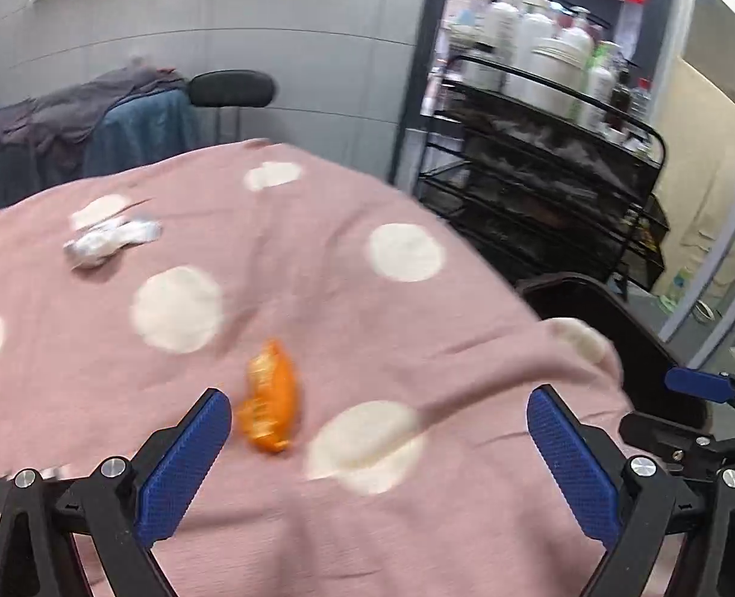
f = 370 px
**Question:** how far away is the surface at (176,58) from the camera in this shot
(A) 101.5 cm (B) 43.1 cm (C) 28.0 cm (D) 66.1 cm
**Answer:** A

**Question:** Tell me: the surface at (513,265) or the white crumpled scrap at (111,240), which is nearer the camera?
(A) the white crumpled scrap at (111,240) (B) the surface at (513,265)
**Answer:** A

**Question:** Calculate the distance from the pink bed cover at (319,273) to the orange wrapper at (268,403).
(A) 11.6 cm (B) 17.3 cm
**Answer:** A

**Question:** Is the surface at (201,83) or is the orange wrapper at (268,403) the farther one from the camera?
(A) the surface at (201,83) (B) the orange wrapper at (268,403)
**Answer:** A

